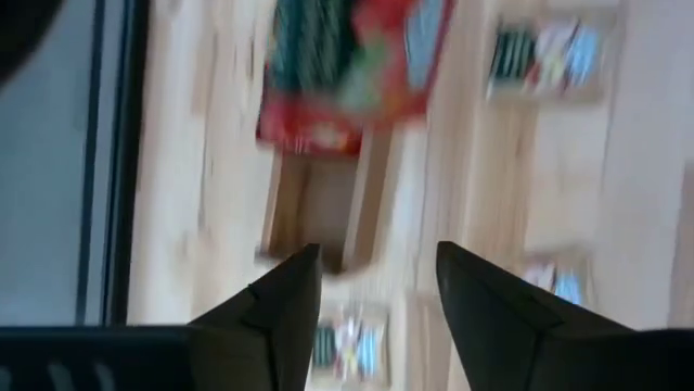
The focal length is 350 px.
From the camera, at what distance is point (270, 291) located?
7.3 cm

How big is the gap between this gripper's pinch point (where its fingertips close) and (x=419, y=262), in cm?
18.3

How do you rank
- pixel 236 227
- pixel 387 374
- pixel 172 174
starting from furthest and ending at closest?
pixel 172 174 → pixel 236 227 → pixel 387 374

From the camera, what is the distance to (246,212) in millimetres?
344

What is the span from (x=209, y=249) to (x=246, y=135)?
4.82 inches

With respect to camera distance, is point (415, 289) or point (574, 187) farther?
point (415, 289)

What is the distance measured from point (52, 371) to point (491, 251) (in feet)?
0.878

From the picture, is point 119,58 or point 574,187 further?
point 119,58

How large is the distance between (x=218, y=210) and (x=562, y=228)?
304 millimetres

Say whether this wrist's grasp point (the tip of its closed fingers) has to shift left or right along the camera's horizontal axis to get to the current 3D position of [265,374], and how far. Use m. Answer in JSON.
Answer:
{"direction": "left", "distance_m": 0.024}

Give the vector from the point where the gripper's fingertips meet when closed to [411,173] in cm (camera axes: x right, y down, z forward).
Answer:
(4.0, -4.0, 17.7)

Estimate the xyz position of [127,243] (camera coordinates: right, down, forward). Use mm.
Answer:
(-252, 51, 396)

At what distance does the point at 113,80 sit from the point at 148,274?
22.3 centimetres

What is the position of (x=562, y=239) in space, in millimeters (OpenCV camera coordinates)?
(151, 29, 247)

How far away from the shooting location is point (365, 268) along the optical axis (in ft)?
0.980

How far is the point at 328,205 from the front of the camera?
0.306 metres

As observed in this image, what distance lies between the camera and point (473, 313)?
3.18 inches

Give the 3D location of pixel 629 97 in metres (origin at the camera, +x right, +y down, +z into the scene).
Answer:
(0.189, -0.069, 0.234)

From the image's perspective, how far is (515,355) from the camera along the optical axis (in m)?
0.065

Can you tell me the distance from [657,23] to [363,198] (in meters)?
0.226

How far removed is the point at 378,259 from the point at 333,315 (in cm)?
6.5

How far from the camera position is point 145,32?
0.393 m

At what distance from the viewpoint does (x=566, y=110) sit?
0.247 meters

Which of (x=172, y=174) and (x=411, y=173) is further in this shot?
(x=172, y=174)

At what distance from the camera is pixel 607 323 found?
60 mm

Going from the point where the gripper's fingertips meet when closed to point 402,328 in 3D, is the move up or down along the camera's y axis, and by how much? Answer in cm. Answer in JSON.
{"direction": "down", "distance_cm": 8.7}

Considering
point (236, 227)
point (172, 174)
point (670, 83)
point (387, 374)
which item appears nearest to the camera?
point (670, 83)
